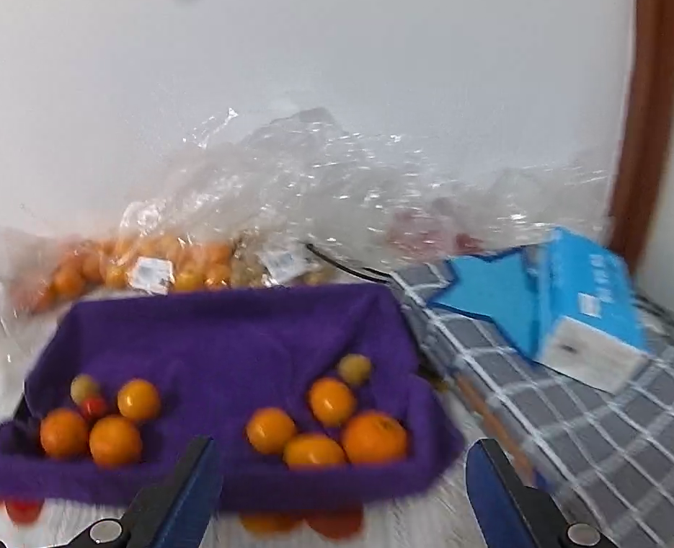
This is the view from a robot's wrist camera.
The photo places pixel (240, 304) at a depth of 422 millimetres.
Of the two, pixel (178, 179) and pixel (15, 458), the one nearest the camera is pixel (15, 458).
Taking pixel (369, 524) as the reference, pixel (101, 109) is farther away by 223 millimetres.
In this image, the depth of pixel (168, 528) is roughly 70 millimetres.
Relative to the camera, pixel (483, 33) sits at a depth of 471 millimetres.
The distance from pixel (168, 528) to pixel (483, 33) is 572 millimetres.
